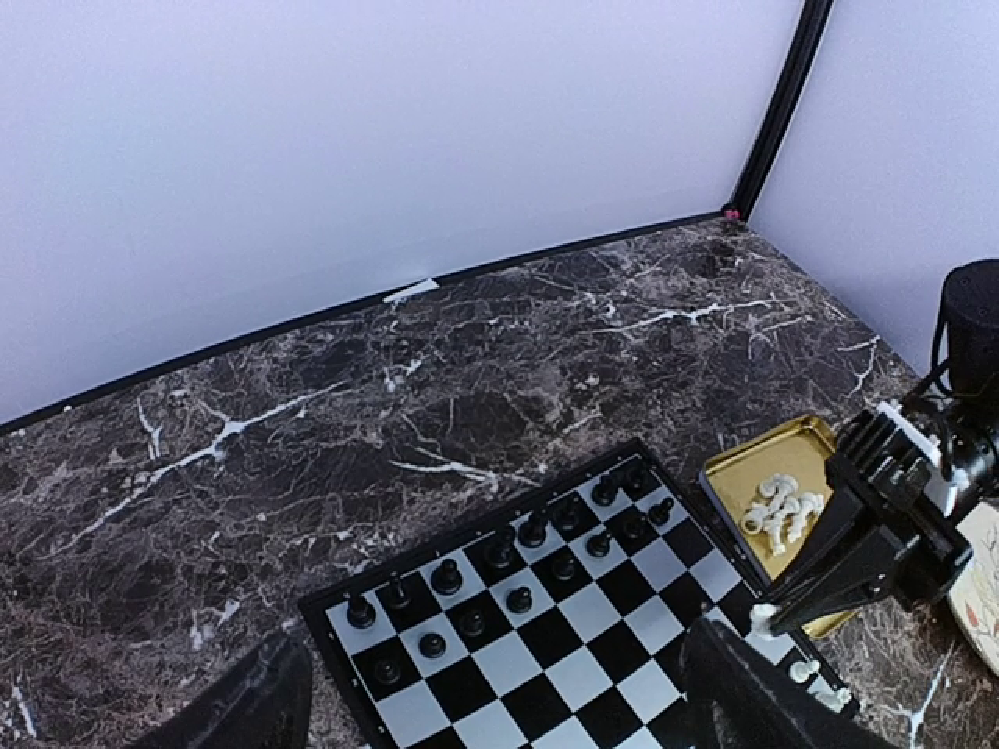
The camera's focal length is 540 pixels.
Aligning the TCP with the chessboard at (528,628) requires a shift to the right.
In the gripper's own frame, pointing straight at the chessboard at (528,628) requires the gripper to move down.
